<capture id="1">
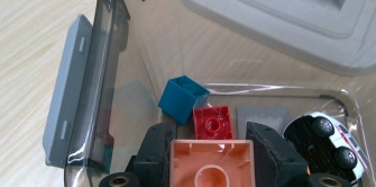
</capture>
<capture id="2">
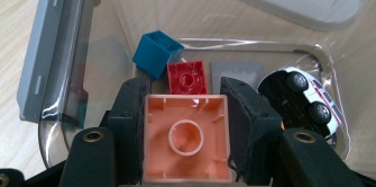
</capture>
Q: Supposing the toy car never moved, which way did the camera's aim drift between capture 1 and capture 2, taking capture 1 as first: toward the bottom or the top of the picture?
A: the bottom
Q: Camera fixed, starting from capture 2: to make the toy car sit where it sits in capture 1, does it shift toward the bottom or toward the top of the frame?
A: toward the bottom
